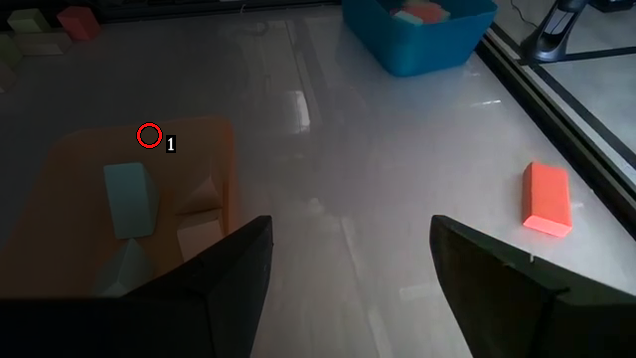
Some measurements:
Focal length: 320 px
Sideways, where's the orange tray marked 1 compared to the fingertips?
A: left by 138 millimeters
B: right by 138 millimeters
A
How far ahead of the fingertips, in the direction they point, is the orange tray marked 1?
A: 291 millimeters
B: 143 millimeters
B
